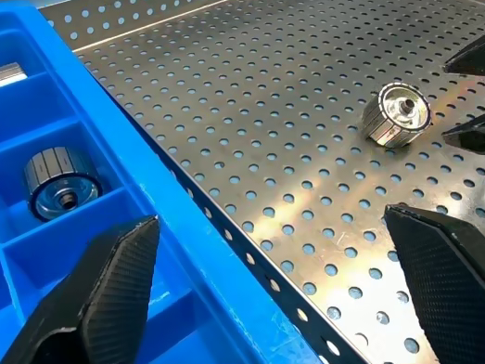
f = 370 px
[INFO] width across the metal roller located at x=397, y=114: 4.5 cm
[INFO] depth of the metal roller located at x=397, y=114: 24.2 cm
